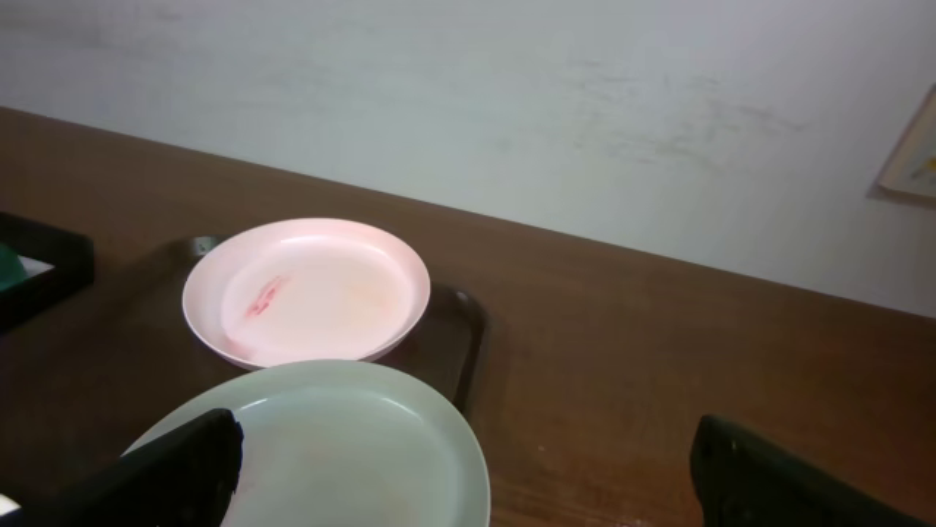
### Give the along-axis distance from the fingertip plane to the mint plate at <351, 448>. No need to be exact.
14 cm.

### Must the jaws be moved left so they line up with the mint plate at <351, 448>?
Yes.

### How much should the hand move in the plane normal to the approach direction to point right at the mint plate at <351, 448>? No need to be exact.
Left: 7 cm / down: 15 cm.

